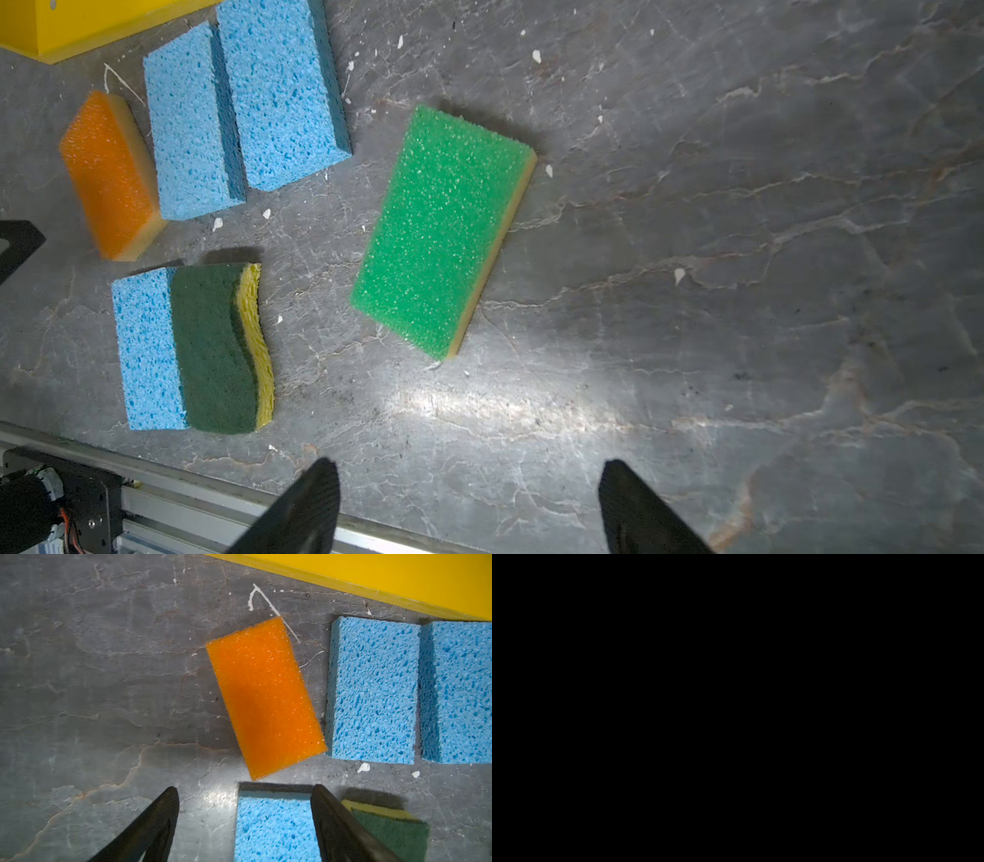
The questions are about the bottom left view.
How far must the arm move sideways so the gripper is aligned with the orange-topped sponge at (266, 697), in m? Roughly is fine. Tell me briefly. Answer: For the orange-topped sponge at (266, 697): 0.02 m right.
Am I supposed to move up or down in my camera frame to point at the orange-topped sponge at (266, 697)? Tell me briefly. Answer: Up, toward the orange-topped sponge at (266, 697).
